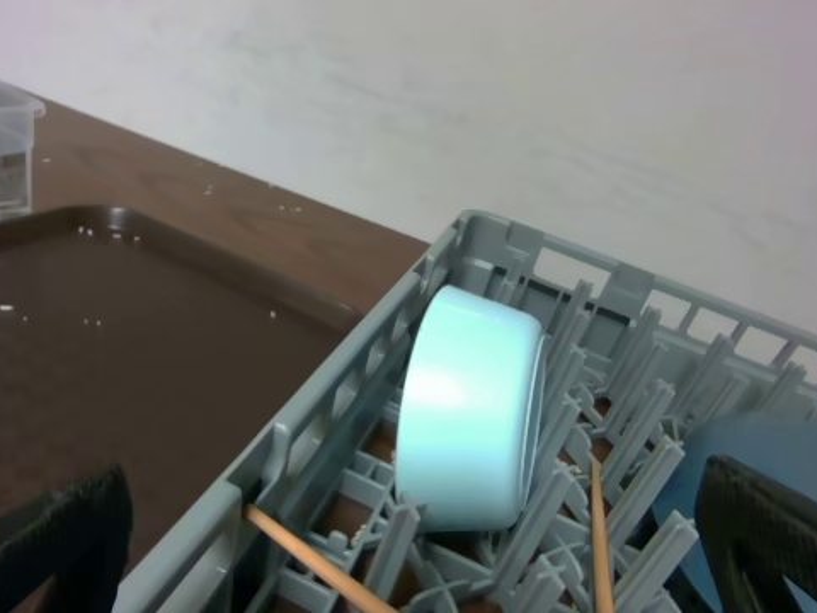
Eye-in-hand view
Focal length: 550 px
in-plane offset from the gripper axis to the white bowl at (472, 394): Right 2 cm, down 5 cm
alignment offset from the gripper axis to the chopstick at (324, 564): Left 3 cm, down 9 cm
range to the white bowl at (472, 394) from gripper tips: 13 cm
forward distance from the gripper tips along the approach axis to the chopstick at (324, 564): 6 cm
